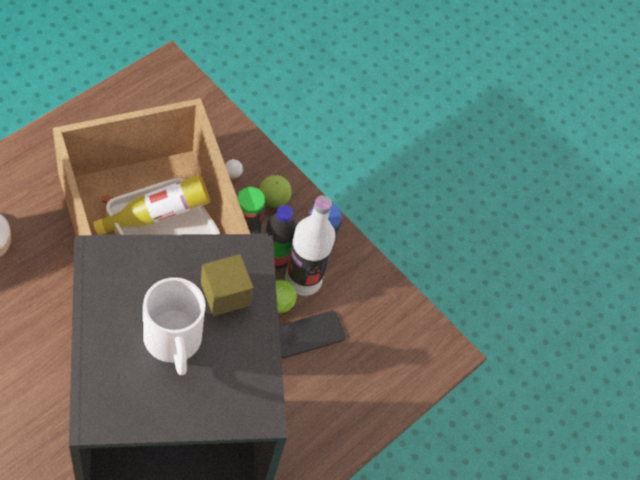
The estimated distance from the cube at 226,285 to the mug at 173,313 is nine centimetres.
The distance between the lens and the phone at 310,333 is two hundred twenty-one centimetres.
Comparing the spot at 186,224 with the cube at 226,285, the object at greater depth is the spot at 186,224.
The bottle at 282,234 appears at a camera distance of two hundred seventeen centimetres.
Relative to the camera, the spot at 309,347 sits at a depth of two hundred twenty centimetres.
